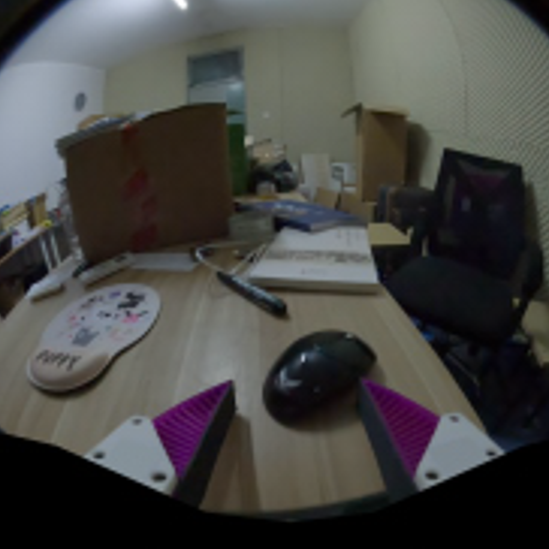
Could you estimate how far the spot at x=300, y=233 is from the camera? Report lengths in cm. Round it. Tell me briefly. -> 53 centimeters from the camera.
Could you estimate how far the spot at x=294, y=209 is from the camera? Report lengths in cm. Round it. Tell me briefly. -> 68 centimeters from the camera.
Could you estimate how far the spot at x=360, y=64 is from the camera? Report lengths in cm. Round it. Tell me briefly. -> 264 centimeters from the camera.
